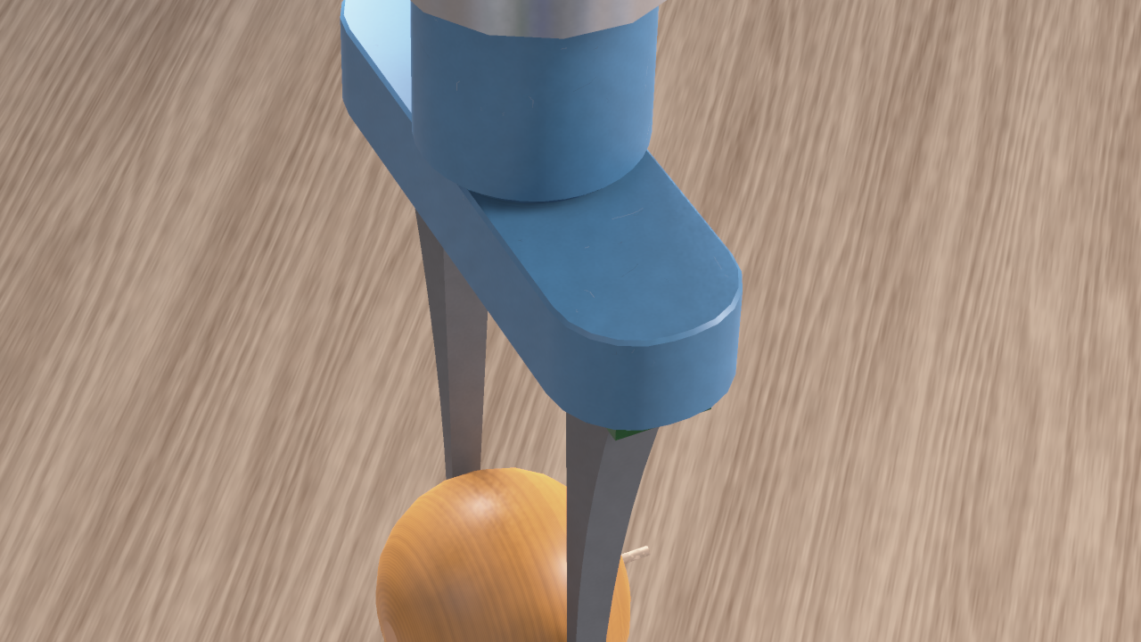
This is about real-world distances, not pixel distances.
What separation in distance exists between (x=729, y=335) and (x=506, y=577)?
12.3cm

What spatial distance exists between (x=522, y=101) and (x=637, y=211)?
0.038 m

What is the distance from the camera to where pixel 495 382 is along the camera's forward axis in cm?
204.6

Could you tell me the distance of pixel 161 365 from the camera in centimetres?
205.6

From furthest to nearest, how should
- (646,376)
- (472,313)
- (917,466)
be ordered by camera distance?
(917,466) → (472,313) → (646,376)

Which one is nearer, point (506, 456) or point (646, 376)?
point (646, 376)

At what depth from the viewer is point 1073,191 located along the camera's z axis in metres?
2.205

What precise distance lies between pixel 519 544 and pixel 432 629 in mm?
29

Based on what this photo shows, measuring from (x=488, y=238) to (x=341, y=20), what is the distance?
7.9cm

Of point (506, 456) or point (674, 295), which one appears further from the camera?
point (506, 456)

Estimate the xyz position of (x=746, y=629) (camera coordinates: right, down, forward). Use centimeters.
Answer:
(10.8, 18.9, 187.9)

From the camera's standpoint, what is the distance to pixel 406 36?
68.7 centimetres

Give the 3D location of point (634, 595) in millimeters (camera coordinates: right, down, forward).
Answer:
(40, 170, 1900)

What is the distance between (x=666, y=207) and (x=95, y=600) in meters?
1.301

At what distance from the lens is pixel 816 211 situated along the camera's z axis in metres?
2.185

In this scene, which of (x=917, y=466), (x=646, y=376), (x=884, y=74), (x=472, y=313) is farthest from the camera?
(x=884, y=74)

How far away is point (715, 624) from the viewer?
1.882 metres

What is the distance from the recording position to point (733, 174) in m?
2.216

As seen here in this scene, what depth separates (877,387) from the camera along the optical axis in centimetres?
204.6

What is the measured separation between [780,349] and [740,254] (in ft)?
0.337

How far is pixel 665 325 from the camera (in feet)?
2.024

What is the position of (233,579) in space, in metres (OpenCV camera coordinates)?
(-0.210, 0.161, 1.907)
